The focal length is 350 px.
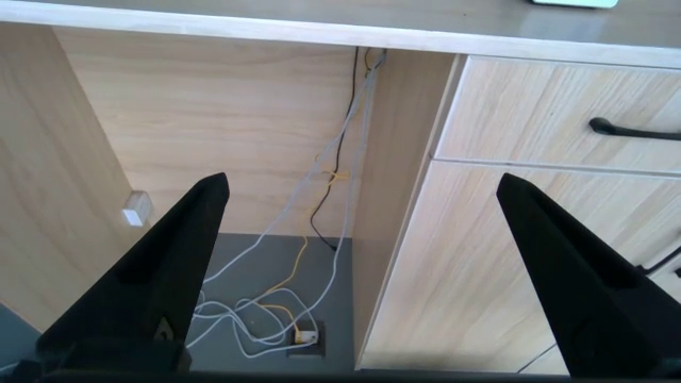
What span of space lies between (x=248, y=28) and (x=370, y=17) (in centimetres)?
9.9

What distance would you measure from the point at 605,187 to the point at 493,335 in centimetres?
46.7

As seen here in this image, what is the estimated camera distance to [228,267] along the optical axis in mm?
1287

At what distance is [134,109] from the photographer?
3.213 feet

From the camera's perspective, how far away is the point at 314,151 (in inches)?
42.37

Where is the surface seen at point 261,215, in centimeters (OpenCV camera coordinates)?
(-29.6, 4.7, 130.7)

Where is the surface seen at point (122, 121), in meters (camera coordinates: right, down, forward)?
(-0.631, -0.236, 1.010)

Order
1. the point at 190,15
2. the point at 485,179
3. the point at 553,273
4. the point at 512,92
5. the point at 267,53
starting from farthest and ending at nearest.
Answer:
the point at 267,53
the point at 485,179
the point at 512,92
the point at 190,15
the point at 553,273

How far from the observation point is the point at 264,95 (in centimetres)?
94.3

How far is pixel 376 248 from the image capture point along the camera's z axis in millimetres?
755

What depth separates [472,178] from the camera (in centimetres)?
40.6

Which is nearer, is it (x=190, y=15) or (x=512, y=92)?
(x=190, y=15)

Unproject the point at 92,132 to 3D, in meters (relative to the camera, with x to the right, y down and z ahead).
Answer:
(-0.699, -0.200, 0.980)

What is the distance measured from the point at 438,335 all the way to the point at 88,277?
38.68 inches

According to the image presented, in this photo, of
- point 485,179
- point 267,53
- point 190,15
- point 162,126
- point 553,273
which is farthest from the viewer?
point 162,126

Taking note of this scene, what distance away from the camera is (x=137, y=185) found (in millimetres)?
1201

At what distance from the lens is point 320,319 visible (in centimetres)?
118.1

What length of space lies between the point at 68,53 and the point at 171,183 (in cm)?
46.0

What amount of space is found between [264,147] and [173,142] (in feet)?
0.897

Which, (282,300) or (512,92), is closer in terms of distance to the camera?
(512,92)

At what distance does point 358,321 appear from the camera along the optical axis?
1.025 meters

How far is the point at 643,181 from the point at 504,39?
0.268 metres

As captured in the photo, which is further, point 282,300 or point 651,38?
point 282,300
